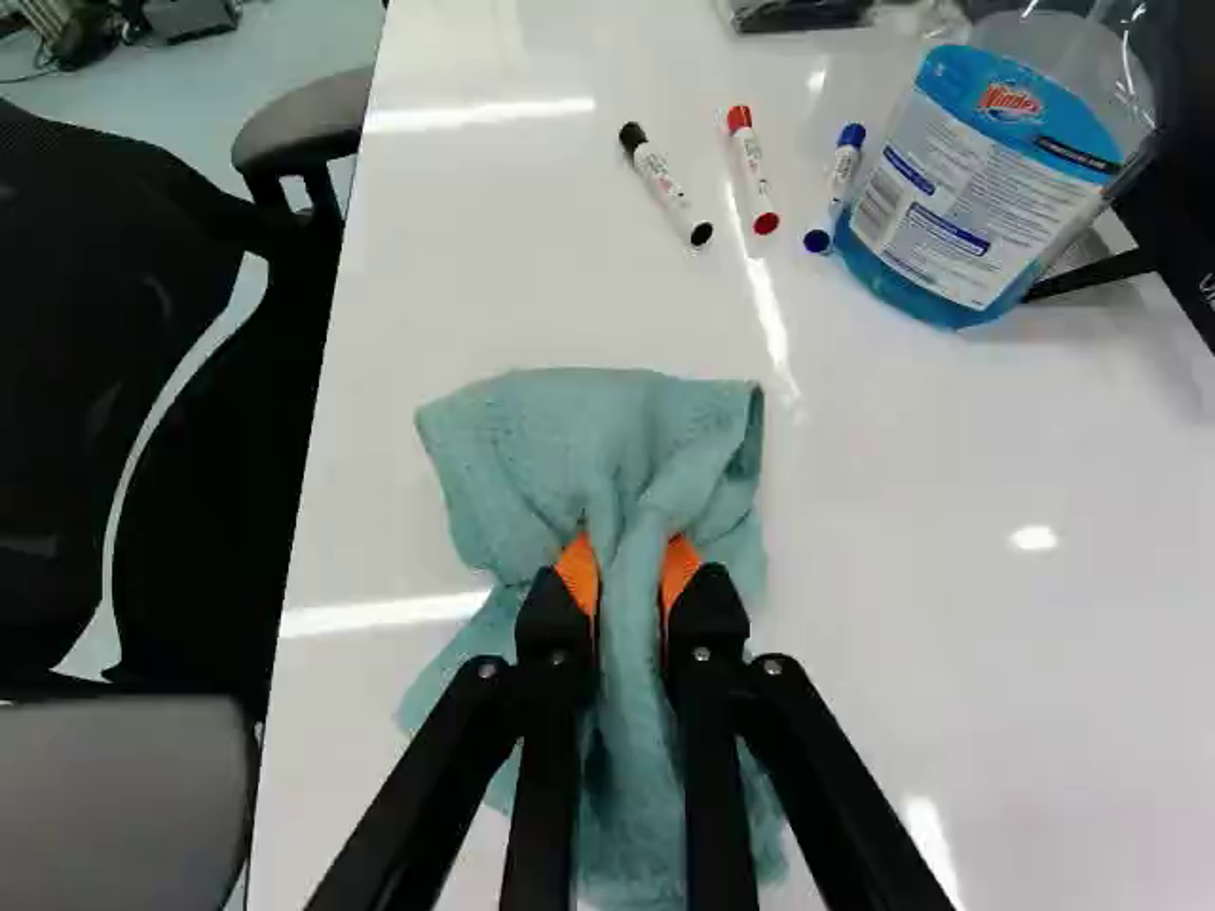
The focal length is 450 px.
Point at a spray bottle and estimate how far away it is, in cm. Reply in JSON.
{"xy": [978, 181], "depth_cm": 20.1}
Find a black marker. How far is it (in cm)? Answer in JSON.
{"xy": [667, 185], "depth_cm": 30.2}
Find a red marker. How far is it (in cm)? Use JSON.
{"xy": [754, 171], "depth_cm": 30.5}
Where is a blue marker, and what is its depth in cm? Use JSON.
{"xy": [836, 185], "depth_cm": 29.7}
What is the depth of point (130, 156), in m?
0.392
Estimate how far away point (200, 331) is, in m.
0.497
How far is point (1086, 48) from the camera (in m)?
0.154
